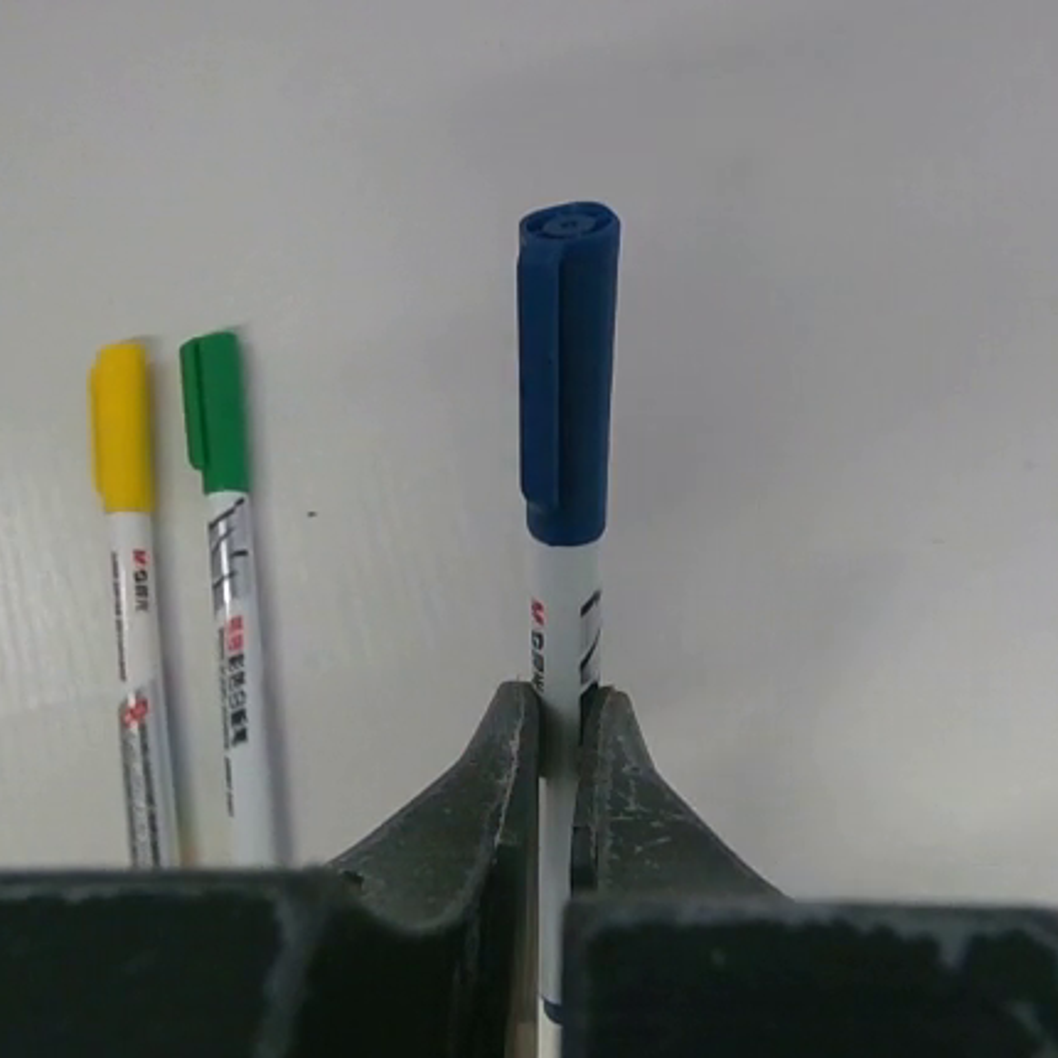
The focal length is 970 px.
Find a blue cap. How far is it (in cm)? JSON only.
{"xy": [564, 239], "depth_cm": 10.6}
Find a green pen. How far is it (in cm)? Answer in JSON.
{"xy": [210, 357], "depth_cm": 23.6}
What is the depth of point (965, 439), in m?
0.276
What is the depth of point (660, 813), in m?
0.095
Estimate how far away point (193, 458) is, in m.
0.232
